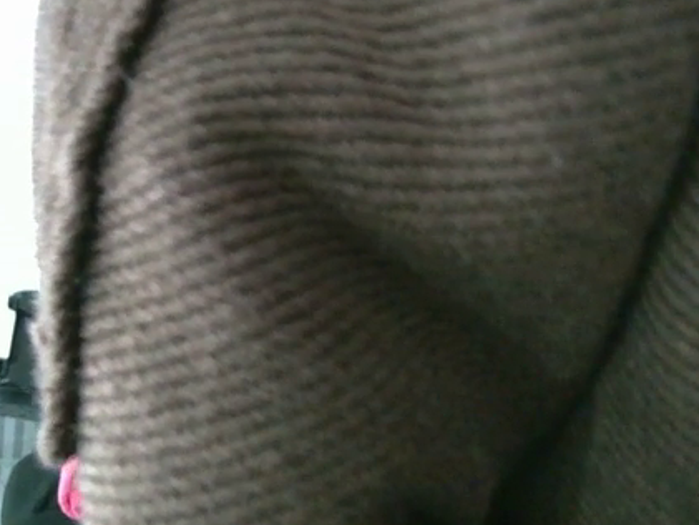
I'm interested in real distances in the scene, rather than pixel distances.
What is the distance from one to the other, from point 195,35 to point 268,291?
0.022 m

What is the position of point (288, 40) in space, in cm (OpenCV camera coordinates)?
(-0.5, -1.8, 5.3)

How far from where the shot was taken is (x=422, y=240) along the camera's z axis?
57mm

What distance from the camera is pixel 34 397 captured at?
439mm

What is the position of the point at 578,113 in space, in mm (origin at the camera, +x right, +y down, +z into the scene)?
(18, -12, 52)

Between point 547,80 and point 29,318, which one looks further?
point 29,318

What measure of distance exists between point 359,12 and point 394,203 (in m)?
0.016

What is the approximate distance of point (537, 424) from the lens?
0.068 meters

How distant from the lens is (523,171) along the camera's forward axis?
53mm

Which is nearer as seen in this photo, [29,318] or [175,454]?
[175,454]

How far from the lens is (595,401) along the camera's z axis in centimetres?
6.5

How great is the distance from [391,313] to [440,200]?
0.011 m

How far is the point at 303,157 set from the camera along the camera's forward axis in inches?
2.12

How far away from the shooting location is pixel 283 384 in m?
0.054

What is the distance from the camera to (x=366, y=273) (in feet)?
0.188

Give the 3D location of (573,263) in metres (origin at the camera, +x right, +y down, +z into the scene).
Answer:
(0.019, 0.000, 0.058)

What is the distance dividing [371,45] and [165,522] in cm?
4.3

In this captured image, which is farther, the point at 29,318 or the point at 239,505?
the point at 29,318

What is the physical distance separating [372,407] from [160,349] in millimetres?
19

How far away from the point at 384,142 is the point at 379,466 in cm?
2.8

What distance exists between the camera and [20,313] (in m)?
0.437
